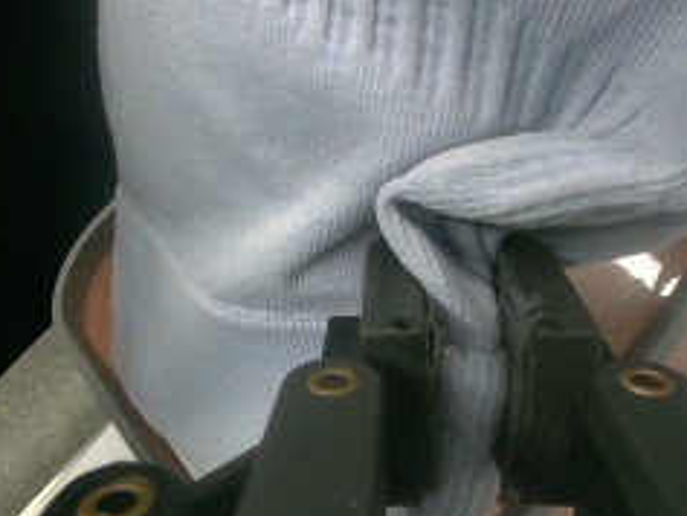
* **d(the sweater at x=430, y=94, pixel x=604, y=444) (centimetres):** 5.6
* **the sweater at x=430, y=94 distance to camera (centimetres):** 9.4
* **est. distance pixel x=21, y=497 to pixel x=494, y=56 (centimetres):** 139.1
